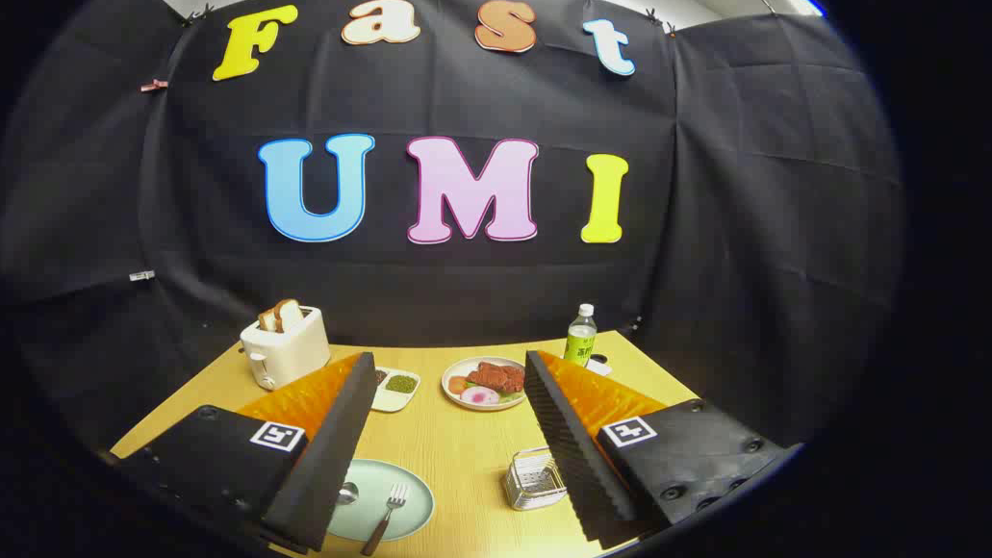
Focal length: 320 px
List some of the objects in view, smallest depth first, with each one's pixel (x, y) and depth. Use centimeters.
- white toaster: [276, 360]; 51.4 cm
- white plate: [384, 400]; 54.8 cm
- green plastic bottle: [582, 331]; 59.3 cm
- bread slice: [289, 314]; 61.3 cm
- blue letter U: [282, 159]; 76.0 cm
- pink letter M: [445, 176]; 82.9 cm

